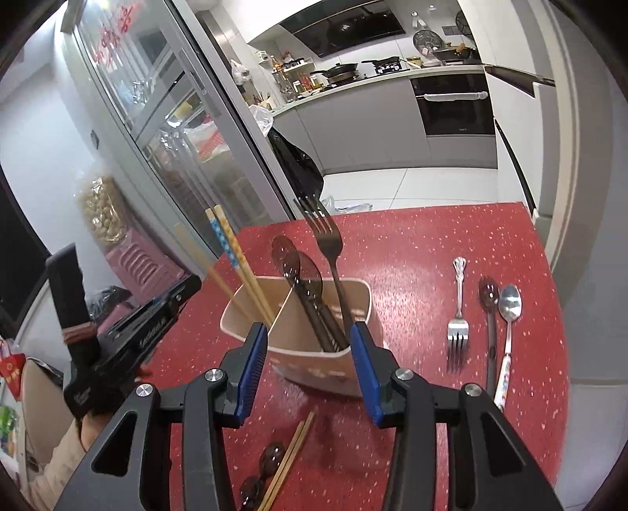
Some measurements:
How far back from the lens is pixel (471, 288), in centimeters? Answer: ~28.4 cm
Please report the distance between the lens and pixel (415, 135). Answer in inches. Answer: ~58.2 in
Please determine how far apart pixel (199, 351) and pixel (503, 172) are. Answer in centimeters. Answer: ~130.2 cm
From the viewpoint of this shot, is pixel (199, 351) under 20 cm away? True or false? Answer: false
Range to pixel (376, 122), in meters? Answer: ~1.576 m
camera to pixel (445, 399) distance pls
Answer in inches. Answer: ~2.5 in
